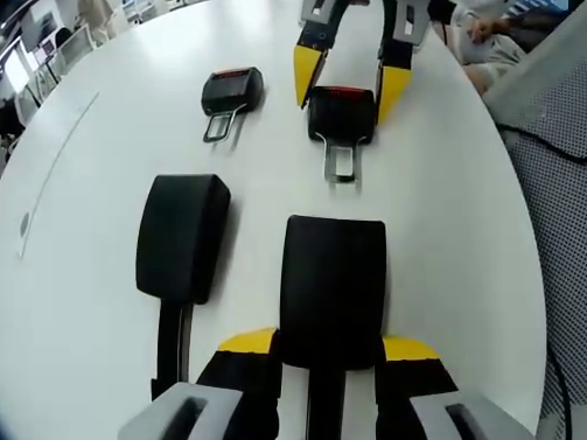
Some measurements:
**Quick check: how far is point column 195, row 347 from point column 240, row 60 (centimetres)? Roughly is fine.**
29 centimetres

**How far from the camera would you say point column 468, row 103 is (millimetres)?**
193 millimetres

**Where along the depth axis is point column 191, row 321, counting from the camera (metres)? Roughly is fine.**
0.13 metres

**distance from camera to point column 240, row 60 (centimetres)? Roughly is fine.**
24 centimetres

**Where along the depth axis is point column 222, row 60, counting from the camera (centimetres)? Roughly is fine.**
25 centimetres

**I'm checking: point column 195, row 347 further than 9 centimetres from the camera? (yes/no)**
Yes

